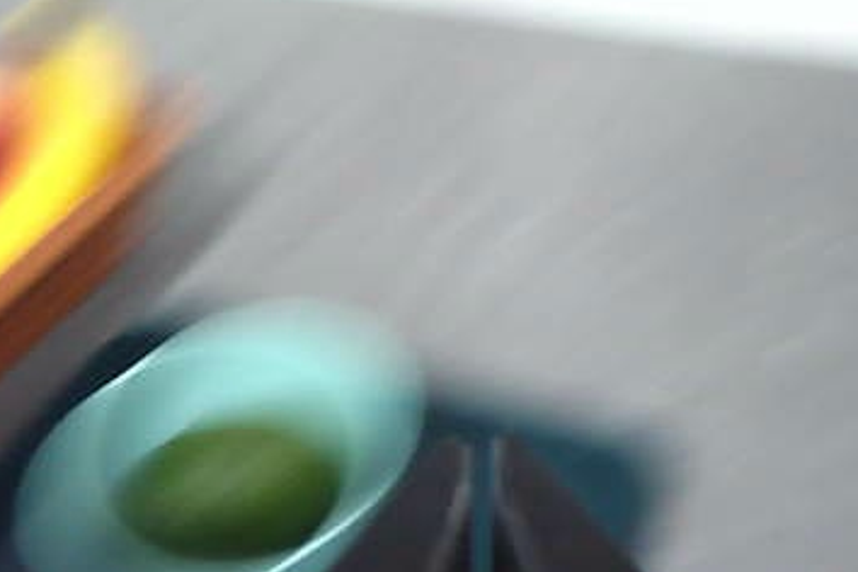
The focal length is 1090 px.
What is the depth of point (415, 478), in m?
0.110
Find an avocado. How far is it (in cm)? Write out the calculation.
Location: (231, 488)
Endpoints: (122, 493), (338, 493)
Size in the image = 338 − 122 = 216 px
Real size ≈ 8.2 cm
Distance from the camera = focal length × real size / size in the image = 1090 × 8.2 / 216 = 41.4 cm
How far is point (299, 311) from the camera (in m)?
0.537
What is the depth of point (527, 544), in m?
0.095
